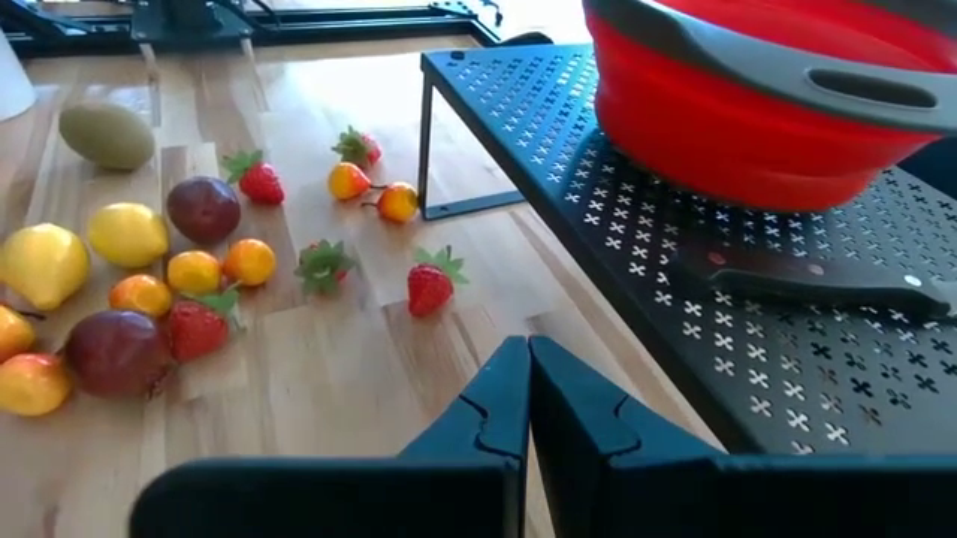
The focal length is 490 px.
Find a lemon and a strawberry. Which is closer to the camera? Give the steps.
Lemon: pixel (127, 233), depth ≈ 31.3 cm
Strawberry: pixel (254, 174), depth ≈ 38.6 cm
Compare the depths: 31.3 < 38.6
Closer to the camera: lemon
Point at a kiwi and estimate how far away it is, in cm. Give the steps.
Pixel: (105, 132)
Opposite edges: (93, 160), (119, 106)
Size in pixels = √((119 - 93)² + (160 - 106)²) = 60 px
Actual size ≈ 4.8 cm
Distance = focal length × actual size / size in pixels = 490 × 4.8 / 60 = 39.2 cm
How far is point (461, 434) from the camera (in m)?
0.063
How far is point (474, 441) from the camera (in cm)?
6.1
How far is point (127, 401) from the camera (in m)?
0.267
